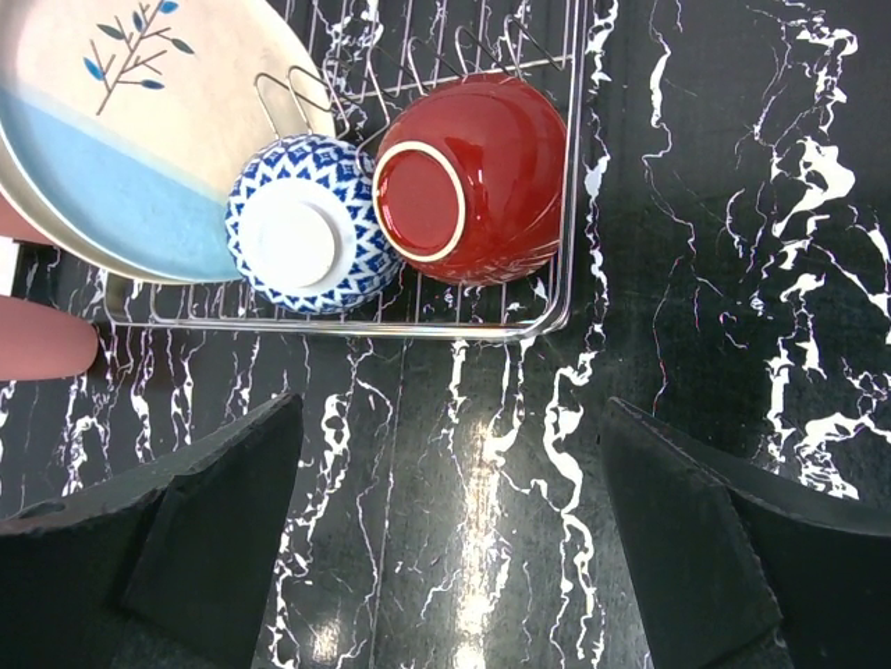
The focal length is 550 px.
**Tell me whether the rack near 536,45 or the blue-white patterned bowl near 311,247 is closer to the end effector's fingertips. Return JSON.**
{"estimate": "blue-white patterned bowl"}

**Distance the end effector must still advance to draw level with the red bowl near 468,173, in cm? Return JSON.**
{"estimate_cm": 14.2}

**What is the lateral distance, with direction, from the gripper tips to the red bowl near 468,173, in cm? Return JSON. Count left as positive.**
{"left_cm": -1.0}

